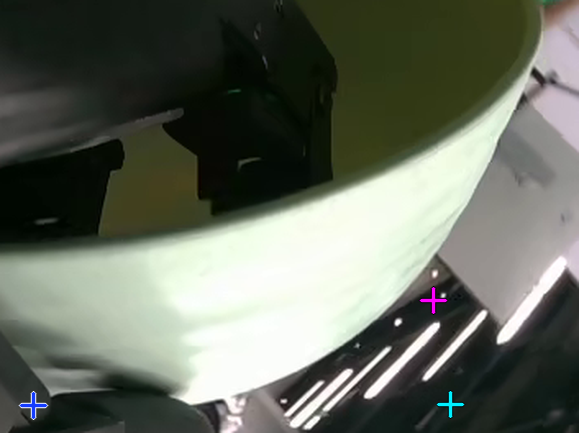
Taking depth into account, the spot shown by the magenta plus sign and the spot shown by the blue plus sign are 5.81 m apart.
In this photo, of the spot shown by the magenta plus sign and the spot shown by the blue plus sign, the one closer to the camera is the spot shown by the blue plus sign.
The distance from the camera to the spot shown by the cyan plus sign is 5.50 m.
